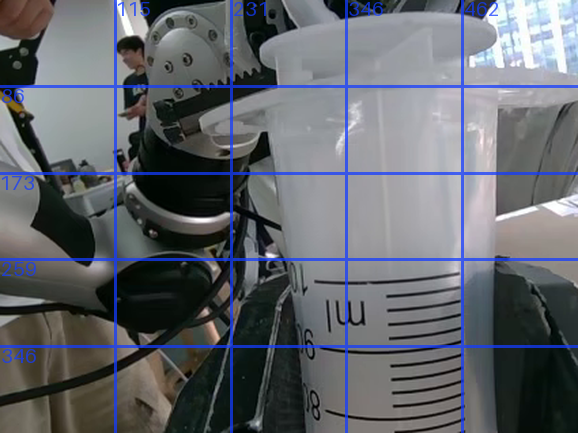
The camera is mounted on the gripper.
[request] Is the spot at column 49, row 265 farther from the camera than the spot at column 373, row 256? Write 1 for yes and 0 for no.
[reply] 1
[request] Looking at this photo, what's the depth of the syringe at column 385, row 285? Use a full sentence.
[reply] The distance between the lens and the syringe at column 385, row 285 is 7.6 cm.
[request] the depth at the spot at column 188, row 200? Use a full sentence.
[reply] The distance between the camera and the spot at column 188, row 200 comes out to 30.9 cm.
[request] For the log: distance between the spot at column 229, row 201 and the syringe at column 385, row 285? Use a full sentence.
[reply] The estimated distance from the syringe at column 385, row 285 to the spot at column 229, row 201 is 25.3 cm.
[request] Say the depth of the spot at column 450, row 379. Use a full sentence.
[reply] The photo places the spot at column 450, row 379 at a depth of 7.7 cm.
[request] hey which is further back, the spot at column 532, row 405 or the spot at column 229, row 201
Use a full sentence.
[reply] Between the spot at column 532, row 405 and the spot at column 229, row 201, the object deeper in the scene is the spot at column 229, row 201.
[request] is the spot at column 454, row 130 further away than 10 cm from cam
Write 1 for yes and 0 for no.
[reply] 0
